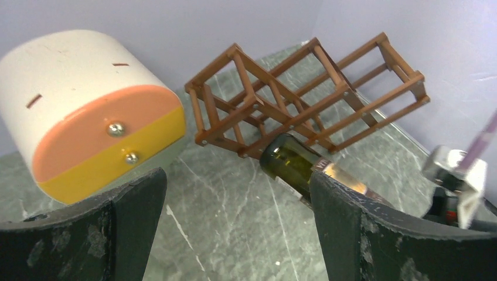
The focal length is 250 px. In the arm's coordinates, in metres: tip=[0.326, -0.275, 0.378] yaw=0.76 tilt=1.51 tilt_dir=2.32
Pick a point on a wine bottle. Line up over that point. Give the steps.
Wine bottle: pixel (290, 160)
Where the gripper would land: (217, 270)
Error right in the picture ~ 0.096 m
Error up in the picture ~ 0.128 m
Picture right, in the arm's axes = (cos(yaw), sin(yaw)) = (cos(0.76), sin(0.76)) = (0.725, 0.689)
Picture up, in the arm's axes = (-sin(yaw), cos(yaw)) = (-0.689, 0.725)
Move = error right * picture right + error up * picture up = 0.096 * (0.725, 0.689) + 0.128 * (-0.689, 0.725) = (-0.019, 0.159) m
Goal = tip + move = (0.326, -0.275) + (-0.019, 0.159) = (0.307, -0.116) m
Length of the move = sqrt((-0.019)**2 + 0.159**2) = 0.160 m
Already lined up (within 0.02 m)? 0.160 >= 0.02, so no
